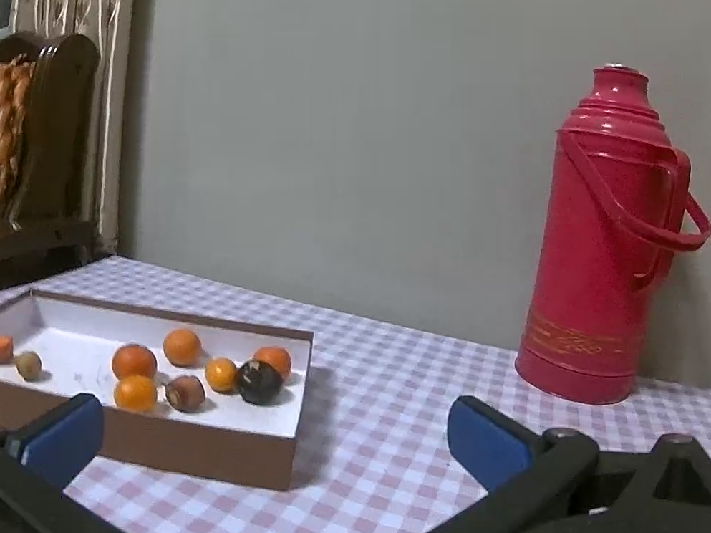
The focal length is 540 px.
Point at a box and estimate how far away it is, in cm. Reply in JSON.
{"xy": [236, 442], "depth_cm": 34.8}
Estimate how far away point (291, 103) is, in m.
0.789
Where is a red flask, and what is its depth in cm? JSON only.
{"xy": [574, 354], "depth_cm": 51.1}
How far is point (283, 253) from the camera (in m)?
0.838
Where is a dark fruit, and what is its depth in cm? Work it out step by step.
Location: (255, 380)
Opposite edges: (237, 372), (277, 392)
Size in the image = √((277 - 237)² + (392 - 372)²) = 45 px
True size ≈ 4.1 cm
Depth = focal length × true size / size in the image = 540 × 4.1 / 45 = 49.2 cm
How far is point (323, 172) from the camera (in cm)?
78.4
